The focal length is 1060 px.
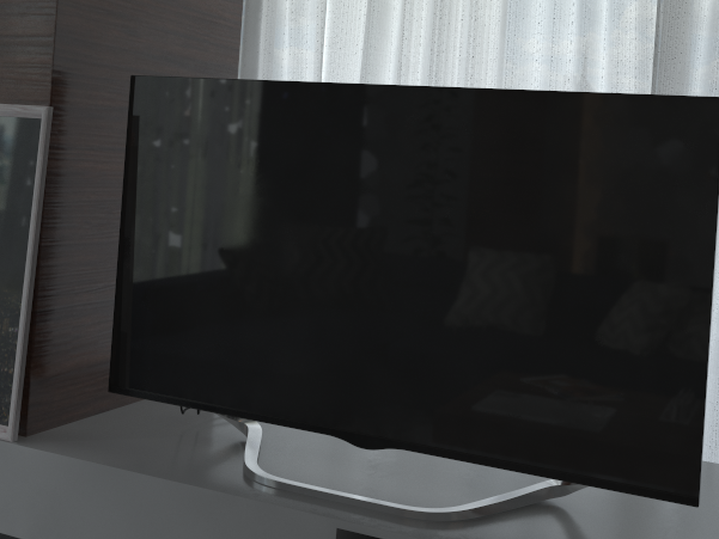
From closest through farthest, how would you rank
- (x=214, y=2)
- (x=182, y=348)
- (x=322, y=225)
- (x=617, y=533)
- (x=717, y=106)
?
(x=717, y=106) < (x=617, y=533) < (x=322, y=225) < (x=182, y=348) < (x=214, y=2)

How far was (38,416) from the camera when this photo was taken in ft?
7.53

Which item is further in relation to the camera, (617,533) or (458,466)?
(458,466)

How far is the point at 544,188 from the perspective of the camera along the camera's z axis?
1949 mm

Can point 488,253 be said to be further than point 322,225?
No

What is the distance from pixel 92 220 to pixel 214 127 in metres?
0.39

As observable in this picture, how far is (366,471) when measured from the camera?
2229mm

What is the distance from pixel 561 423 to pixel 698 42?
162 centimetres

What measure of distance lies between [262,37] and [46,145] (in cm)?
156

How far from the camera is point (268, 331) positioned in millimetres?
2193

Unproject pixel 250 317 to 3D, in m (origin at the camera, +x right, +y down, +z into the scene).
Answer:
(-0.23, 0.10, 2.21)

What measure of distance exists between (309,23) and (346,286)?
5.70 ft

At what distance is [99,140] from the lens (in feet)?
7.76

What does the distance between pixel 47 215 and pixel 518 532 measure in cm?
114

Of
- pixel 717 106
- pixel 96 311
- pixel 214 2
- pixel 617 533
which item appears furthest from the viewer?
pixel 214 2

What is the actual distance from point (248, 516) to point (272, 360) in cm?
33

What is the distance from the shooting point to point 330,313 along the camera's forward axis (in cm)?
214

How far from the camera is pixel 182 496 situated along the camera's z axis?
2.05m

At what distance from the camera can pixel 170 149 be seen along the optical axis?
88.8 inches

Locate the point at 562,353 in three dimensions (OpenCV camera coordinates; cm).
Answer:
(37, 15, 196)

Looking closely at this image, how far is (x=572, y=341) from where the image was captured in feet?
6.41

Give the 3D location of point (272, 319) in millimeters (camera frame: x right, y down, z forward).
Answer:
(-180, 102, 2187)

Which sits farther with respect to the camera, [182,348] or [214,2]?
[214,2]
